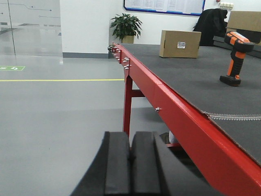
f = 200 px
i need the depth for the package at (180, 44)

1000 mm

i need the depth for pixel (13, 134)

1646 mm

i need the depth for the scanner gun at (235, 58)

710 mm

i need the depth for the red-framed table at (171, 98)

590 mm

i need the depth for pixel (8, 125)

1765 mm

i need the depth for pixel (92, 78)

3063 mm

